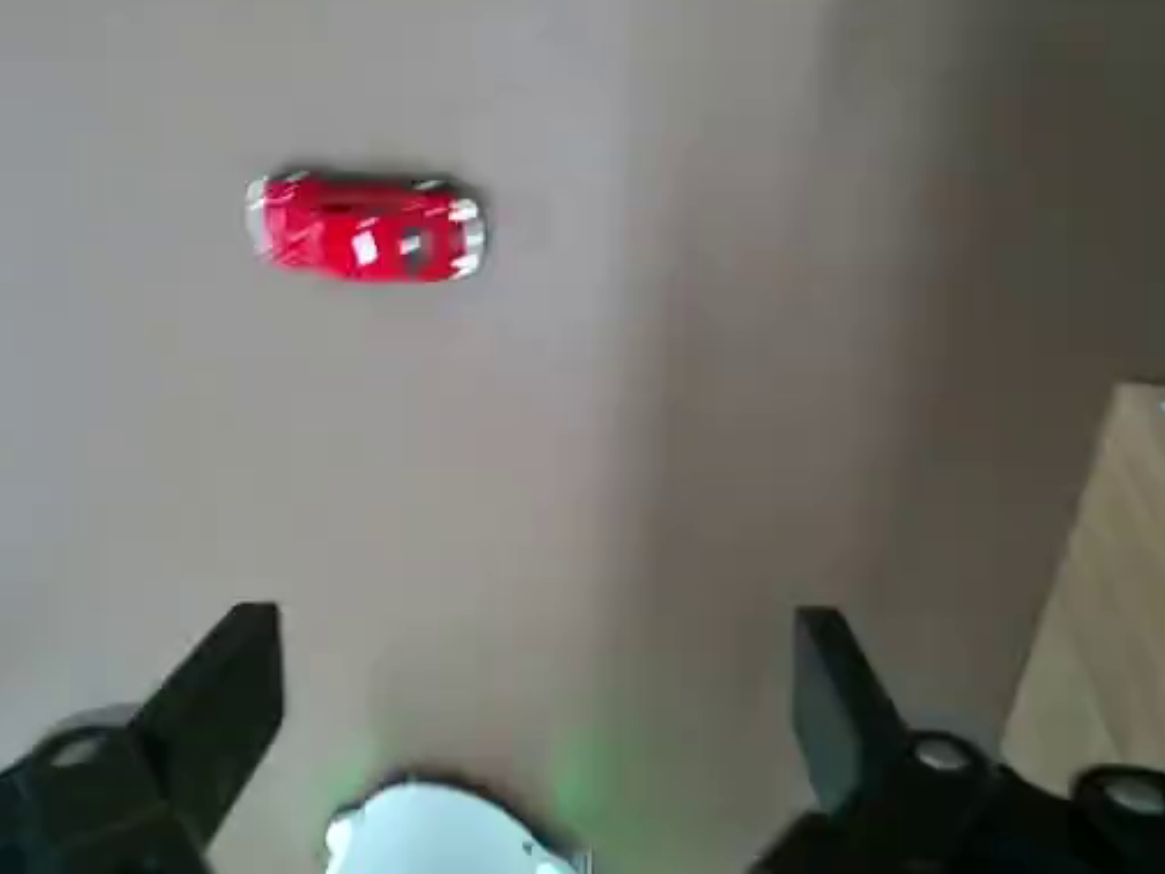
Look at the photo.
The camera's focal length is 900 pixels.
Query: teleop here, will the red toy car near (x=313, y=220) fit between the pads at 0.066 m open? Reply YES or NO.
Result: YES
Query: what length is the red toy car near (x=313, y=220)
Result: 0.120 m
